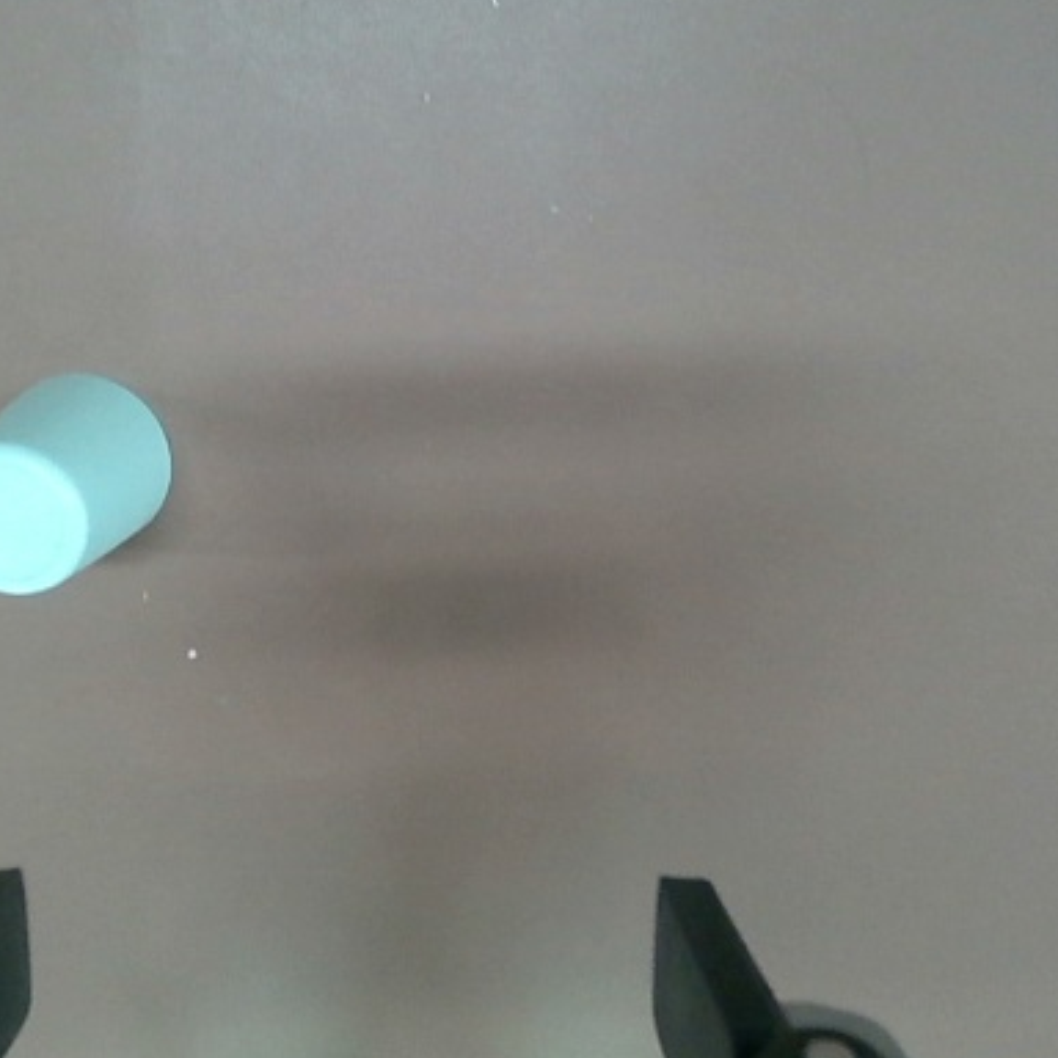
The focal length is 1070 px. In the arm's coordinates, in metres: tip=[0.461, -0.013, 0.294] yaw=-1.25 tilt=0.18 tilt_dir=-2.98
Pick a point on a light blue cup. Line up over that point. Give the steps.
Light blue cup: at (64, 475)
Going straight down, the gripper lands at: (409, 451)
Error right in the picture ≈ -0.117 m
Error up in the picture ≈ 0.012 m (measured parallel to the ground, though from here the point appears below the landing spot)
Picture right, in the arm's axes = (cos(yaw), sin(yaw)) = (cos(-1.25), sin(-1.25)) = (0.315, -0.949)
Picture up, in the arm's axes = (-sin(yaw), cos(yaw)) = (0.949, 0.315)
Move = error right · picture right + error up · picture up = -0.117 · (0.315, -0.949) + 0.012 · (0.949, 0.315) = (-0.025, 0.115) m
Goal = tip + move = (0.461, -0.013) + (-0.025, 0.115) = (0.436, 0.102) m
Length of the move = √((-0.025)² + 0.115²) = 0.118 m
Lined up before the move (within 0.02 m)? 0.118 ≥ 0.02, so no
